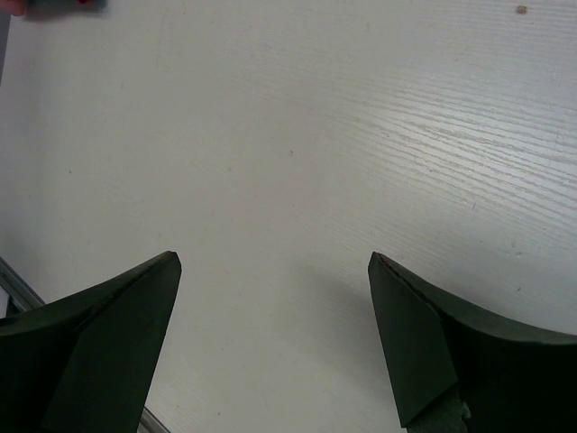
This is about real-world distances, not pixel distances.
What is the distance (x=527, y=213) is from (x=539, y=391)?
0.207m

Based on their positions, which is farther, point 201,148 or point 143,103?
point 143,103

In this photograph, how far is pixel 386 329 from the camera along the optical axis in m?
0.127

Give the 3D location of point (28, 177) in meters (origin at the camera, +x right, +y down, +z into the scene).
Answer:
(-0.410, -0.070, 0.549)

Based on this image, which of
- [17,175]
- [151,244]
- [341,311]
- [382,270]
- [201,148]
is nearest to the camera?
[382,270]

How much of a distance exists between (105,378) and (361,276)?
218mm

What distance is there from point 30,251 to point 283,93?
0.497m

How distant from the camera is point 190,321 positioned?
377mm

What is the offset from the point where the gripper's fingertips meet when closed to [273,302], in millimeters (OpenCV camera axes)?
(-8, 57, 174)

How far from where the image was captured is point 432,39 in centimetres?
25.0

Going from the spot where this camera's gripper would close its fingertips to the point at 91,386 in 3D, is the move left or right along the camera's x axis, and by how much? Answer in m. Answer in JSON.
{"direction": "left", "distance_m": 0.041}

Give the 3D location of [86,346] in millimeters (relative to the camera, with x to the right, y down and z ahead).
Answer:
(-47, 29, 81)

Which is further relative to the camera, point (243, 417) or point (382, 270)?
point (243, 417)

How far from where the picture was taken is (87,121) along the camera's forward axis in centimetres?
46.4

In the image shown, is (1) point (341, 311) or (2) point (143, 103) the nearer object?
(1) point (341, 311)

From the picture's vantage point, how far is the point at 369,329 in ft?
0.915

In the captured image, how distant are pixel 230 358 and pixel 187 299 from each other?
78mm

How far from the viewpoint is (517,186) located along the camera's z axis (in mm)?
226

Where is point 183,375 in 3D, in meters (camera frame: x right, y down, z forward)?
(-0.116, 0.169, 0.385)

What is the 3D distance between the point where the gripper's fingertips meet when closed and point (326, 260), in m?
0.152

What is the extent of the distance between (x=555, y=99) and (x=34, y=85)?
0.651 meters

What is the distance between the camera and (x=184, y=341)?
383 millimetres

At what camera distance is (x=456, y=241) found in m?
0.246

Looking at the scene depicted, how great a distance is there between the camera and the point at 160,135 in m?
0.395

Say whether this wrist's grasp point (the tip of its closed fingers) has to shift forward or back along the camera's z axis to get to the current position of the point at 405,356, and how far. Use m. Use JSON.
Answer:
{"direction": "back", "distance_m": 0.043}

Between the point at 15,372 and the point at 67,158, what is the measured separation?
1.701ft

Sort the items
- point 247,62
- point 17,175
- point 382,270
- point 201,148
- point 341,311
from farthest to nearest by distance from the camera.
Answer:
point 17,175, point 201,148, point 247,62, point 341,311, point 382,270
